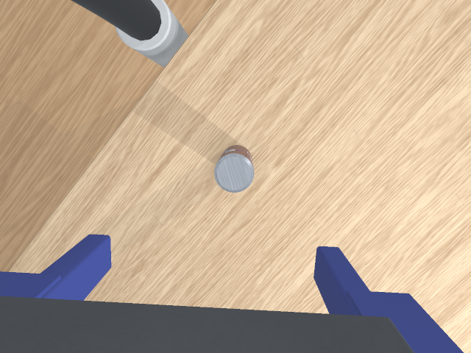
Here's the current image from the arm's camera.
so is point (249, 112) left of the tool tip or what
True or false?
false
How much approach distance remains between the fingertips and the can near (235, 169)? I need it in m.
approx. 0.274 m
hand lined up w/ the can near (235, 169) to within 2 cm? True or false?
true
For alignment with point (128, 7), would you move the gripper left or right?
left
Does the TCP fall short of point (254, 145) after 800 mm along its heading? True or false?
false
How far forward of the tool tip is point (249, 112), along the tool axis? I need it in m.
approx. 0.409 m
